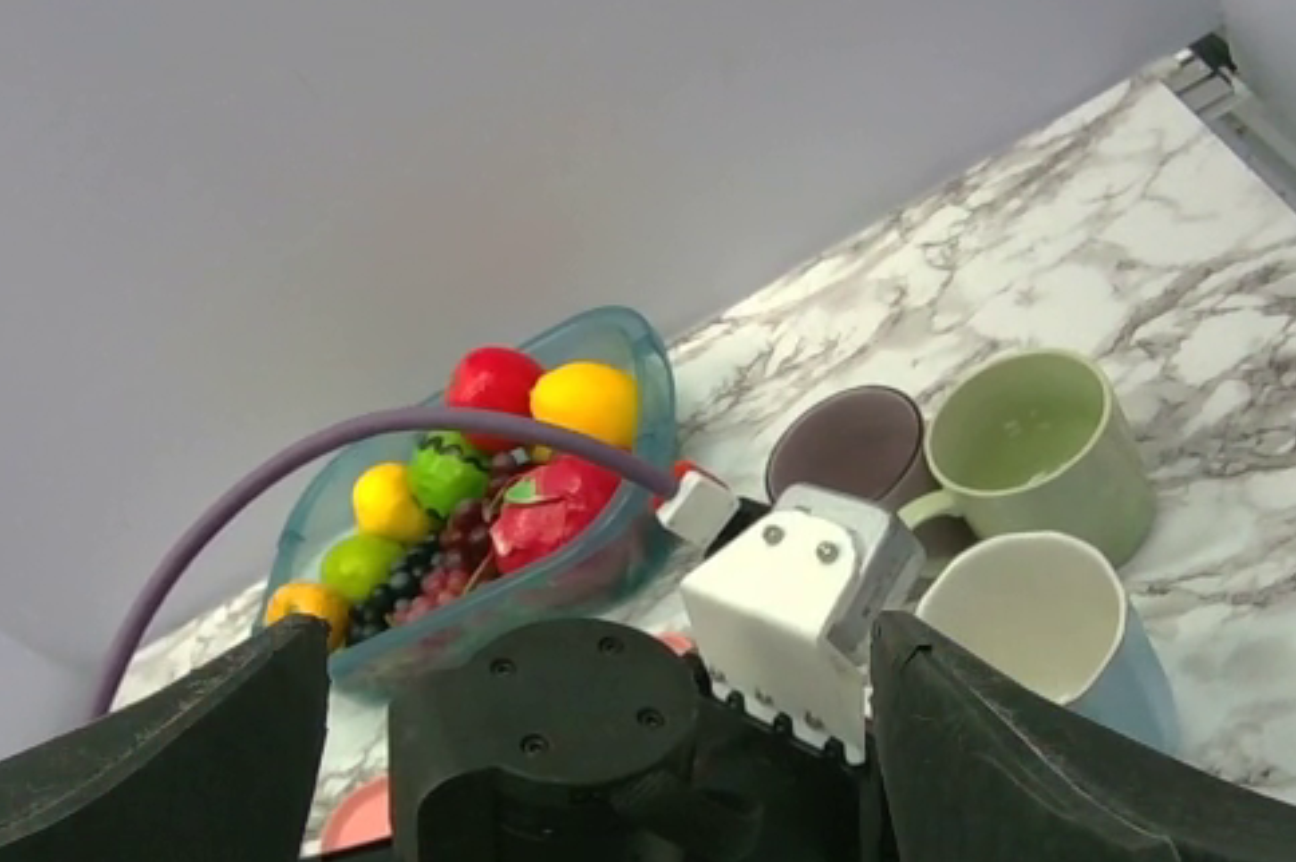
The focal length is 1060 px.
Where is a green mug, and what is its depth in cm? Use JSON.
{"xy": [1026, 445], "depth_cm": 53.5}
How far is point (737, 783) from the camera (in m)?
0.293
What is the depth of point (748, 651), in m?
0.298
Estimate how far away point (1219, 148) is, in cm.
64.1
